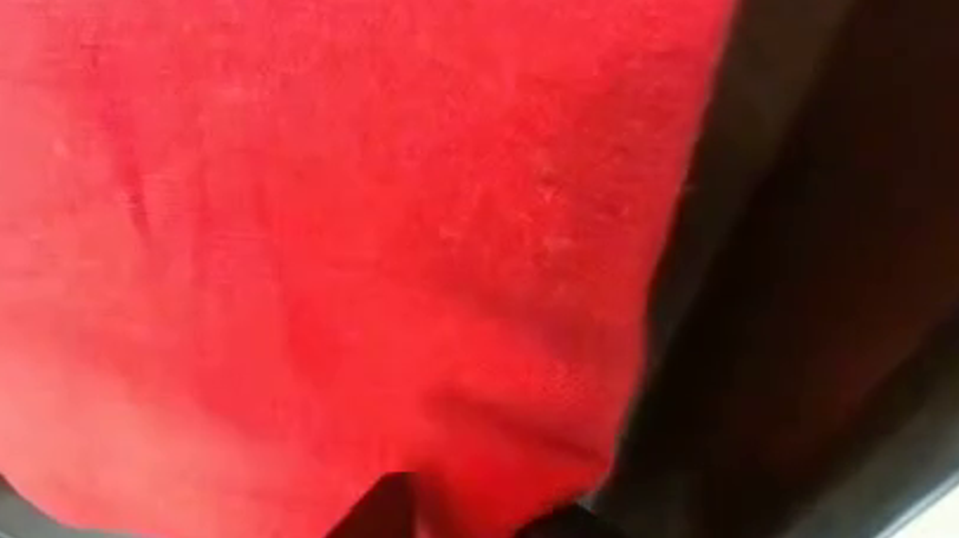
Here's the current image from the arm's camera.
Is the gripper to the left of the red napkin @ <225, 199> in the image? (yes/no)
No.

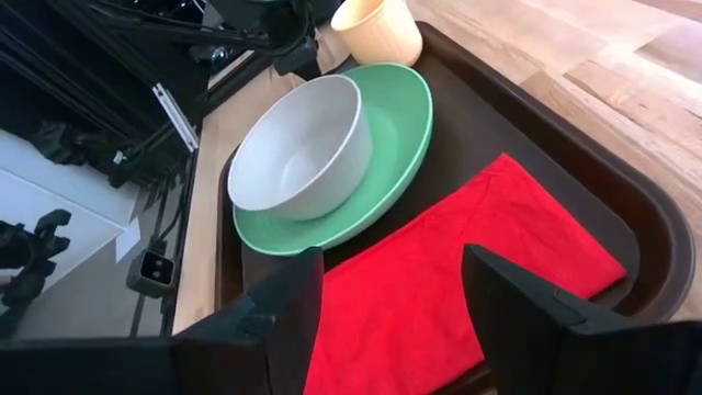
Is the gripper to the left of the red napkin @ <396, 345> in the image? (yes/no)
Yes.

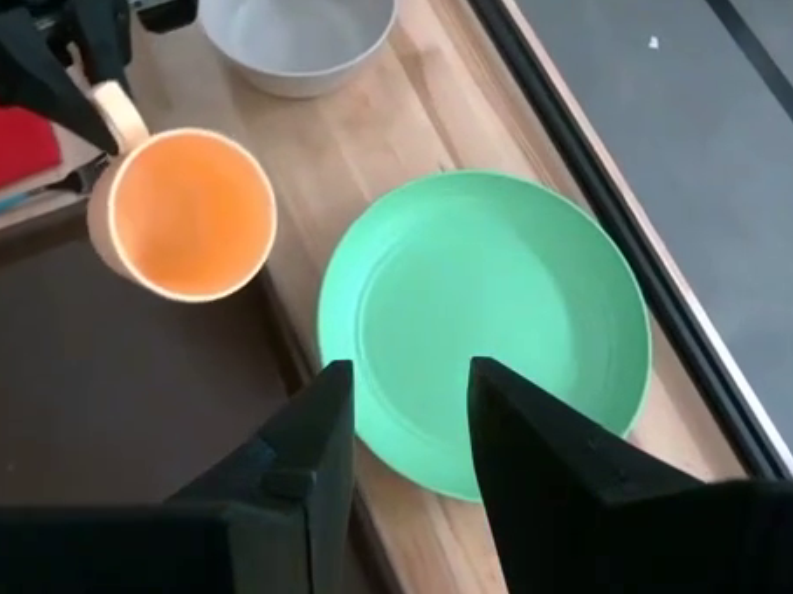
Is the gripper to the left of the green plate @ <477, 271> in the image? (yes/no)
Yes.

